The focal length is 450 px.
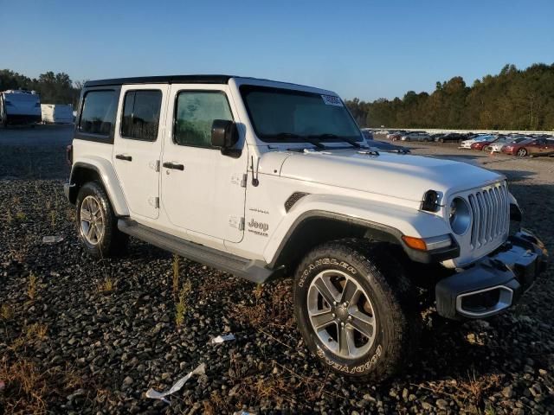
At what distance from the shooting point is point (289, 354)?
321 cm

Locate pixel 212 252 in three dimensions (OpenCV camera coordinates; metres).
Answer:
(-0.54, 0.38, 3.74)

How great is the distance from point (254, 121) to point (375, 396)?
7.16 feet

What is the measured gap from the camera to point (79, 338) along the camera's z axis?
337 centimetres

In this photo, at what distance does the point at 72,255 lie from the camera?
532 centimetres

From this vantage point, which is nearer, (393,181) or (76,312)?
(393,181)

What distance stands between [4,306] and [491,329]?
13.1 ft

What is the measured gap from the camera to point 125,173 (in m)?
4.59

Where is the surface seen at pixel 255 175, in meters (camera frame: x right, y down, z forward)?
(-0.16, -0.25, 3.40)

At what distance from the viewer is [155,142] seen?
4.24 metres

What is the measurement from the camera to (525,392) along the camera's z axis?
9.29ft

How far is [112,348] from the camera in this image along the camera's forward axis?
3.23m

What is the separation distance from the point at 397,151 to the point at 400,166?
105 cm

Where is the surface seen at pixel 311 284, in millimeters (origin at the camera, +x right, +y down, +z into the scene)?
(230, 516, 3006)

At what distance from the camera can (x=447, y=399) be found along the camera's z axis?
276 centimetres

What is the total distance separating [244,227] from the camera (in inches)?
138

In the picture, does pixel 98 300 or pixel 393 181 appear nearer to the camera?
pixel 393 181

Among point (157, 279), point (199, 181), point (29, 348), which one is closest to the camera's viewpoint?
point (29, 348)

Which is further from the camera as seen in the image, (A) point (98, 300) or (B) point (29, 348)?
(A) point (98, 300)

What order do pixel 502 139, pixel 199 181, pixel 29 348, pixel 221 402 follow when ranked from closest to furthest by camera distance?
pixel 221 402 → pixel 29 348 → pixel 199 181 → pixel 502 139

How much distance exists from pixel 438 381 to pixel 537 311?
69.1 inches

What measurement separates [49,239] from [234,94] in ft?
12.1

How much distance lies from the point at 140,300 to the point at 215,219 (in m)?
1.12
